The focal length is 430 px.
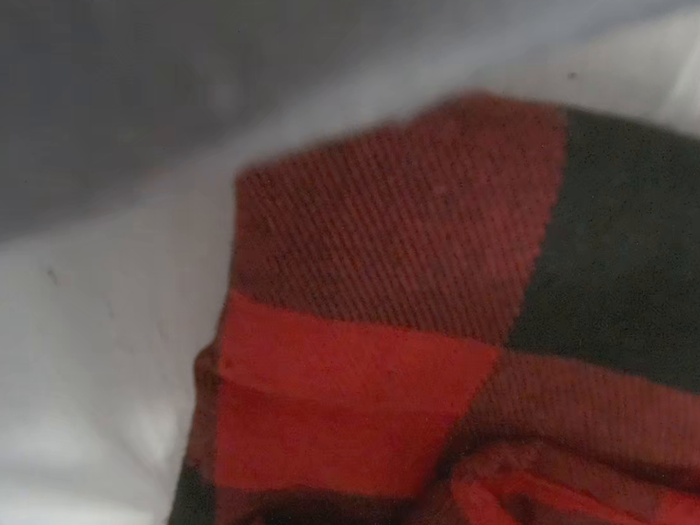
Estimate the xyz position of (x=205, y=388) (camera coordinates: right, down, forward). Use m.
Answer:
(-0.027, 0.022, 0.077)

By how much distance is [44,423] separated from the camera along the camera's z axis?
0.284 feet

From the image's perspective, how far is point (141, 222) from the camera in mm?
73

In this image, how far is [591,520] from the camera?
80mm

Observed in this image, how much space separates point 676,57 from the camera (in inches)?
2.77

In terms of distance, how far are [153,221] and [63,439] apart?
54 mm

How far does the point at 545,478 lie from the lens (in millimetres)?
78

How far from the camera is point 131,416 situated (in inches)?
3.41

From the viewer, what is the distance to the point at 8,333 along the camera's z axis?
79mm

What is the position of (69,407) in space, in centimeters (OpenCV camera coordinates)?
(-6.0, 2.9, 8.6)

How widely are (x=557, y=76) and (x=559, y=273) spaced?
0.03 m

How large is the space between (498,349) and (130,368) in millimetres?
70

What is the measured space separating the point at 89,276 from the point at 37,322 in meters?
0.02

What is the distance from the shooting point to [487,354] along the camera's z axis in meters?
0.08

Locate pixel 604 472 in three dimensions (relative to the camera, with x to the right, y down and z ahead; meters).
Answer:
(0.045, 0.036, 0.080)

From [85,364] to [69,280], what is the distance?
1.7cm

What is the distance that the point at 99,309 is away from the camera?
7.8 centimetres

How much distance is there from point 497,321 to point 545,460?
2.7cm
